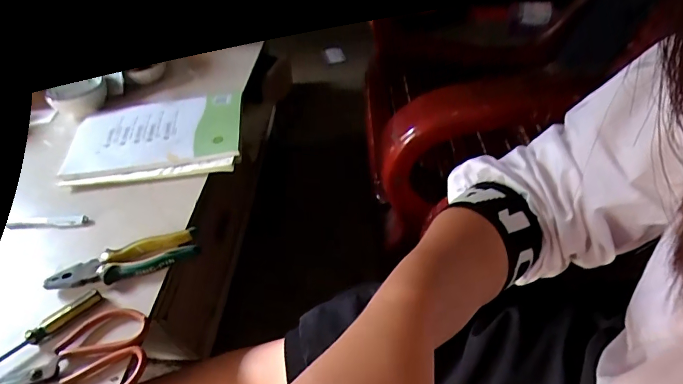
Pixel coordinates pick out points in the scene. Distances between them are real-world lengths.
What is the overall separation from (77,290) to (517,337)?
53.9 cm

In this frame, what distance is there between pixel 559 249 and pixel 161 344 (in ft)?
2.378

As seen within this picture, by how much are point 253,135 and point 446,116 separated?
0.880 metres

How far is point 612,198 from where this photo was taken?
25.5 cm

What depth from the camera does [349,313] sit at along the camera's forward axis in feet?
1.558

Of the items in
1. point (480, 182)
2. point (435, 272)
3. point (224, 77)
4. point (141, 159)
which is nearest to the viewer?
point (435, 272)

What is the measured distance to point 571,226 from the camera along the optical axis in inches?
11.32

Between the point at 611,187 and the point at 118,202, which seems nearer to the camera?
the point at 611,187

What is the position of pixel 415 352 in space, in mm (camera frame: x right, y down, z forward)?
(32, 69, 171)

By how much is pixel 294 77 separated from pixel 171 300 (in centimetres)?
137.0

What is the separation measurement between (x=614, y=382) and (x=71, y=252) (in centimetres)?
67.5

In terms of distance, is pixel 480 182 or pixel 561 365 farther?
pixel 561 365

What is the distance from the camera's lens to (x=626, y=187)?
249 millimetres

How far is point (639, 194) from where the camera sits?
0.246m

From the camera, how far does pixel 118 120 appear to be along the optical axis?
0.759m

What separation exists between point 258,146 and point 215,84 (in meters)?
0.273

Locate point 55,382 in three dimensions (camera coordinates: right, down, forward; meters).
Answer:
(-0.310, 0.207, 0.433)

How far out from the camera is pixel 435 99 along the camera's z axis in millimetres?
657

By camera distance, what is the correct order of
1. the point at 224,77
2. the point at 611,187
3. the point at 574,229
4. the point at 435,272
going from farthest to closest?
the point at 224,77 → the point at 574,229 → the point at 611,187 → the point at 435,272

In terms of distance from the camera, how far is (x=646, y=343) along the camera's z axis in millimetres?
247

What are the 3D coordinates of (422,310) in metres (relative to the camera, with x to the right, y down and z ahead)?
(0.038, 0.056, 0.187)

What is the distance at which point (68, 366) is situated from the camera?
448 millimetres

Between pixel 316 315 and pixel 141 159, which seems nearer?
pixel 316 315
